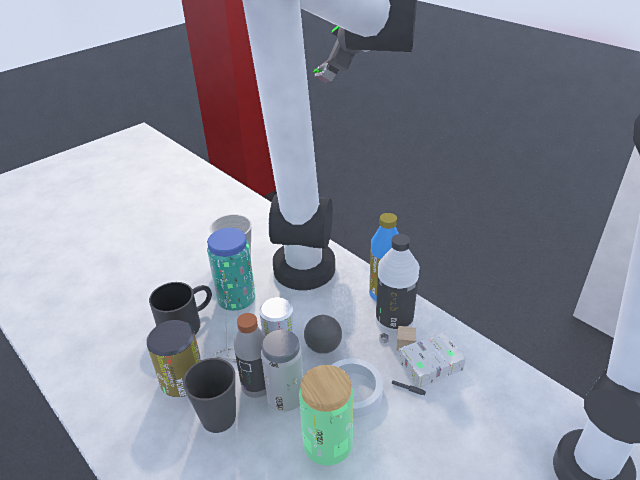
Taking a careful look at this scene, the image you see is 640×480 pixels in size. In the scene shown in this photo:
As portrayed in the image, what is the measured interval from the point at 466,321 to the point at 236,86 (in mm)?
1445

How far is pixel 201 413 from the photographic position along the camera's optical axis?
806 mm

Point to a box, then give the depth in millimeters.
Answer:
(431,359), 907 millimeters

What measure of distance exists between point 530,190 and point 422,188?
0.568 meters

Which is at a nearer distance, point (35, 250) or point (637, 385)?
point (637, 385)

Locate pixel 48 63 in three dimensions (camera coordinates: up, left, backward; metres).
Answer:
(1.489, 2.290, -4.646)

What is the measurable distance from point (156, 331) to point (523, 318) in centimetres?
172.6

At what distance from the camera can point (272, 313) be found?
854mm

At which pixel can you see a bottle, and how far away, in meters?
(250, 355), 0.828 meters

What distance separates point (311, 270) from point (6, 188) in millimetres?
882

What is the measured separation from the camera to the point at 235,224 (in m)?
1.140

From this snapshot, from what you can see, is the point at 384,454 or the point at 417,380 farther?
the point at 417,380

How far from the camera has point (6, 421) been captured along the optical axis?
1.894 m

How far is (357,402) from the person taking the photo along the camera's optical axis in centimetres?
85.2

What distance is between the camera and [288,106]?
80.9cm

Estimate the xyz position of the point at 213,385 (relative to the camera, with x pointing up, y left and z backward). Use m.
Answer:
(-0.227, 0.166, -0.859)

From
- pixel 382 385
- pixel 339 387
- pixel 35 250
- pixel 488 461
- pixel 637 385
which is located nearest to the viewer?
pixel 637 385

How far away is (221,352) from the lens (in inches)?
38.15

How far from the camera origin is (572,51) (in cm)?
453.2
